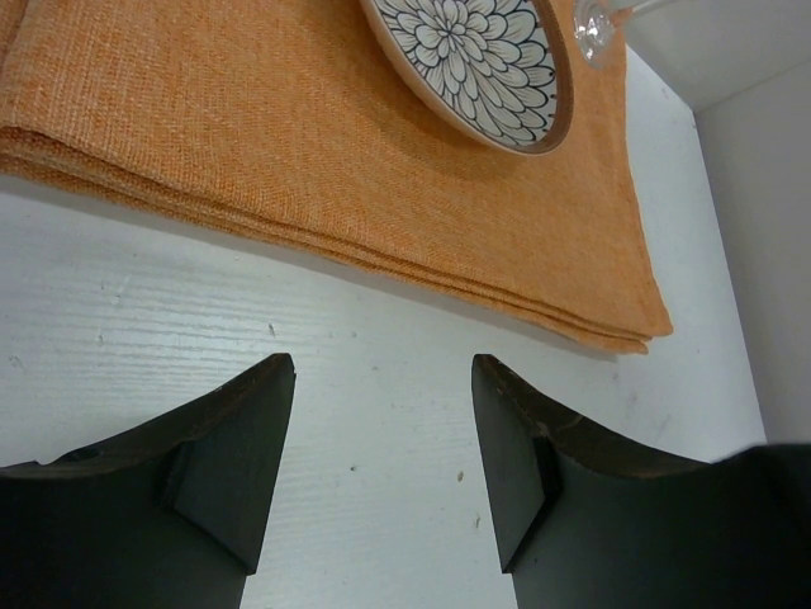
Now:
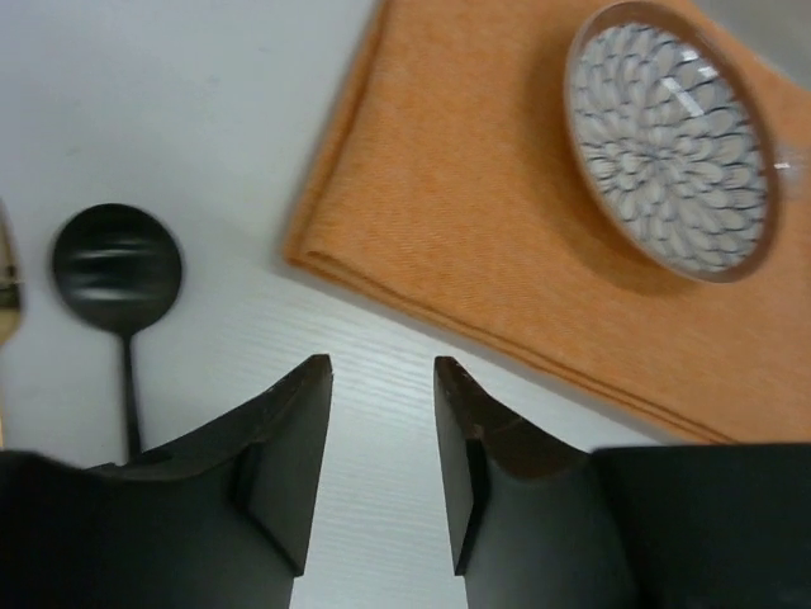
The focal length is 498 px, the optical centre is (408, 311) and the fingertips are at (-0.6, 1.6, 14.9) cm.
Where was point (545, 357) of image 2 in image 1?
[374, 250]
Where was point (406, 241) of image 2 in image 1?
[166, 117]
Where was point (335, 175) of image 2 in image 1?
[25, 17]
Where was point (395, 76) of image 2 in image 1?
out of view
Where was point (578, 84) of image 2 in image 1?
out of view
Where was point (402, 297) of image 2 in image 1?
[176, 192]
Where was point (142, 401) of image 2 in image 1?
out of view
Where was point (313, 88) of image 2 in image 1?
out of view
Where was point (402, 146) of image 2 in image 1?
out of view
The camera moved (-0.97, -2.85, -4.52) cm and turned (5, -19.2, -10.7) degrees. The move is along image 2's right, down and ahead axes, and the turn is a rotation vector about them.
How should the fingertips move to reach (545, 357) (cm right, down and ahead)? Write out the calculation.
In image 1: (374, 250)
Lens distortion: small
Without the rotation = (374, 250) rotated by (-5, 19.2, 10.7) degrees = (551, 303)
Parallax in y = 303 − 357 = -54 px
Pixels from centre = 303 − 311 = -8 px
Depth = (focal length × move down − pixels from centre × move ahead) ÷ parallax = (498 × (-2.85) − (-8) × (-4.52)) ÷ (-54) = (-1419.3 − 36.16) ÷ (-54) = -1455.46 ÷ (-54) = 27.0 cm
Right of the camera = (x − centre x) × depth ÷ focal length = (545 − 408) × 27.0 ÷ 498 = 7.4 cm
Down from the camera = (y − centre y) × depth ÷ focal length = (357 − 311) × 27.0 ÷ 498 = 2.5 cm
From the fingertips = (right, down, depth) − fingertips = (7.4, 2.5, 27.0) − (-0.6, 1.6, 14.9) = (8.0, 0.9, 12.1) cm
Between the fingers? no
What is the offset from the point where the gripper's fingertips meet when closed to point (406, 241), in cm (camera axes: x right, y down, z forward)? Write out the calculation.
In image 1: (166, 117)
Lens distortion: small
Without the rotation = (166, 117) rotated by (-5, 19.2, 10.7) degrees = (383, 157)
Parallax in y = 157 − 241 = -84 px
Pixels from centre = 157 − 311 = -154 px
Depth = (focal length × move down − pixels from centre × move ahead) ÷ parallax = (498 × (-2.85) − (-154) × (-4.52)) ÷ (-84) = (-1419.3 − 696.08) ÷ (-84) = -2115.38 ÷ (-84) = 25.2 cm
Right of the camera = (x − centre x) × depth ÷ focal length = (406 − 408) × 25.2 ÷ 498 = -0.1 cm
Down from the camera = (y − centre y) × depth ÷ focal length = (241 − 311) × 25.2 ÷ 498 = -3.5 cm
From the fingertips = (right, down, depth) − fingertips = (-0.1, -3.5, 25.2) − (-0.6, 1.6, 14.9) = (0.5, -5.1, 10.3) cm
Between the fingers? no
